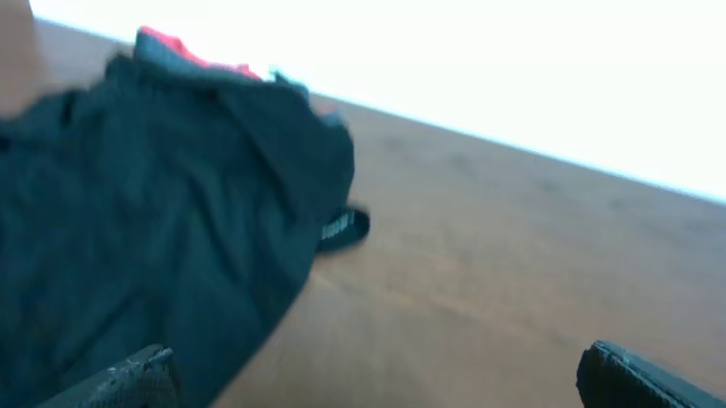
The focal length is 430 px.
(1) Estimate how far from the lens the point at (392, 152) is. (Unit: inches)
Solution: 19.6 in or so.
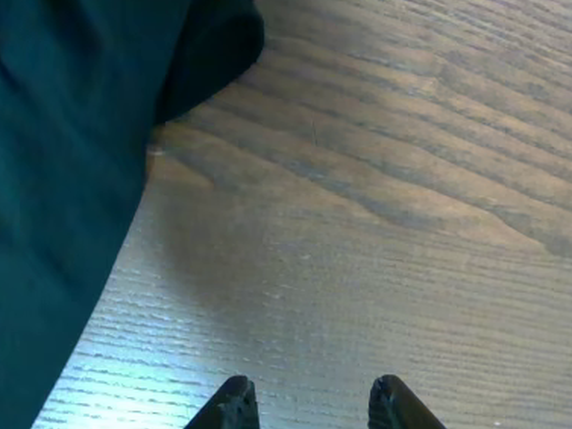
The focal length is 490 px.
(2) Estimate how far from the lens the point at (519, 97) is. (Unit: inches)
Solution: 9.2 in or so.
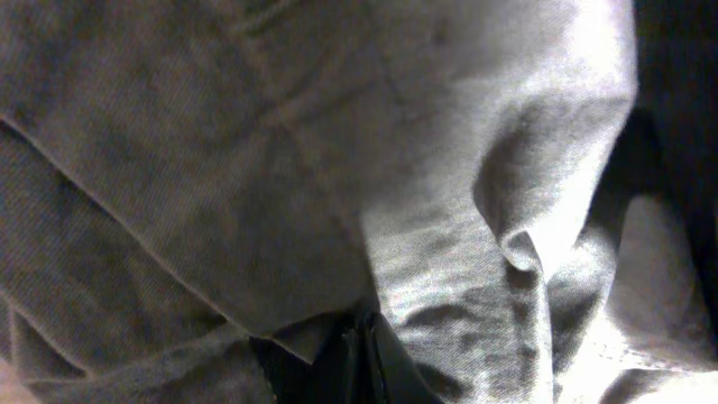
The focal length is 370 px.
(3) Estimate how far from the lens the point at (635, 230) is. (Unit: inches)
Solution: 4.9 in or so.
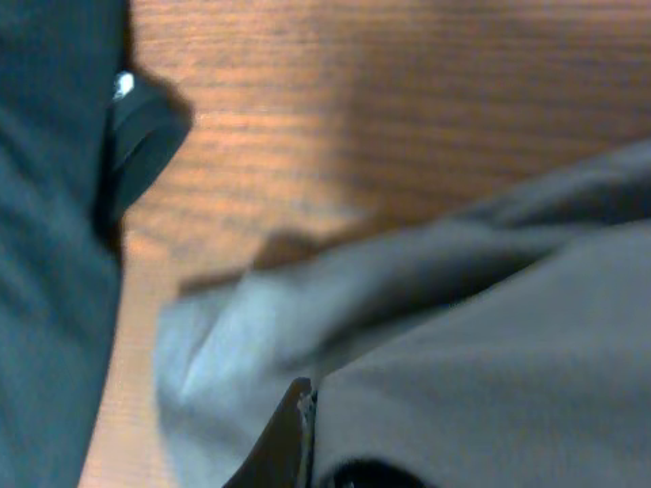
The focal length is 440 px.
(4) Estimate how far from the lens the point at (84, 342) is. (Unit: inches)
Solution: 9.1 in or so.
